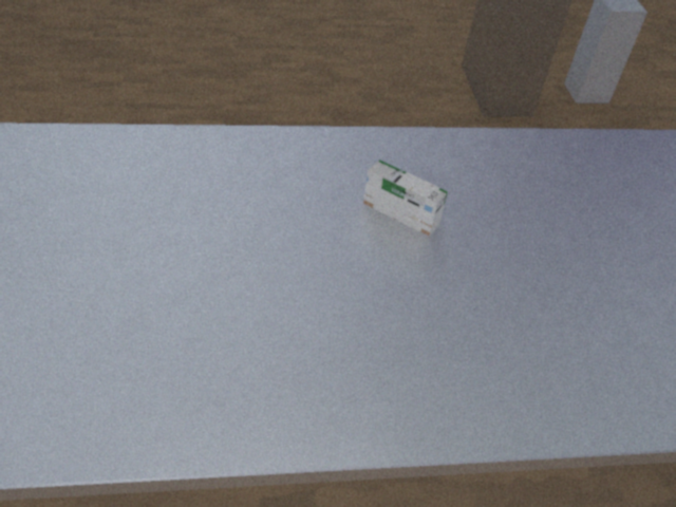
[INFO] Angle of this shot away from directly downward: 45 degrees
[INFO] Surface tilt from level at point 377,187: 90 degrees
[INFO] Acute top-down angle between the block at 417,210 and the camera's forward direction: 61 degrees
